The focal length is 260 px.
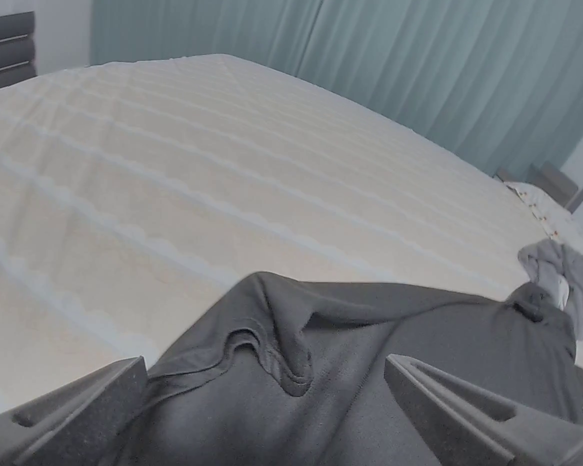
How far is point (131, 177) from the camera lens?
0.742 ft

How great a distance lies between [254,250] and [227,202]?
0.065m

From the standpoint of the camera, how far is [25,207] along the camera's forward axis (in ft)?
0.498

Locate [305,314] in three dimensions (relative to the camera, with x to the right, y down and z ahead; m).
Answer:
(0.010, 0.055, 0.170)

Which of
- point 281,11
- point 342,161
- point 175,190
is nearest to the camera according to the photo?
point 175,190

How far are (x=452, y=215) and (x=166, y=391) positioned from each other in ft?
1.701

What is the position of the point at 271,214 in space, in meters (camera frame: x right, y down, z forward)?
(-0.020, -0.019, 0.259)

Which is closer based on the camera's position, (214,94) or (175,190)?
(175,190)

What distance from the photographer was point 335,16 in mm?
1059

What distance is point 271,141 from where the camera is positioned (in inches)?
15.55

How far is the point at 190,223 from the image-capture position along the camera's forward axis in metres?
0.212

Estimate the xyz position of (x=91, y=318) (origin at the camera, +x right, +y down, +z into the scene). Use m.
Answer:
(-0.121, 0.053, 0.126)

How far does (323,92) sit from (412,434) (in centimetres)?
108.2

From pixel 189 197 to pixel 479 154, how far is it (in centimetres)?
162.5

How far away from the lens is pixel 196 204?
232 millimetres

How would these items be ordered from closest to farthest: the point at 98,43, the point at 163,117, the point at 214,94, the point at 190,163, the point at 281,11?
the point at 190,163
the point at 163,117
the point at 214,94
the point at 281,11
the point at 98,43

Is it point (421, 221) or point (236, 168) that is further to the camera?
point (421, 221)

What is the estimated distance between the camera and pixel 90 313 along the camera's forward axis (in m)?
0.128

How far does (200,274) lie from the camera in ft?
0.590

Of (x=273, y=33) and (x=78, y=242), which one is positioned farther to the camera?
(x=273, y=33)

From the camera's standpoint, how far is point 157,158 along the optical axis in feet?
0.863

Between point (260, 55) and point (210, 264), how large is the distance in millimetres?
1457

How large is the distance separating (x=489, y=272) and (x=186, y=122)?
0.519 metres
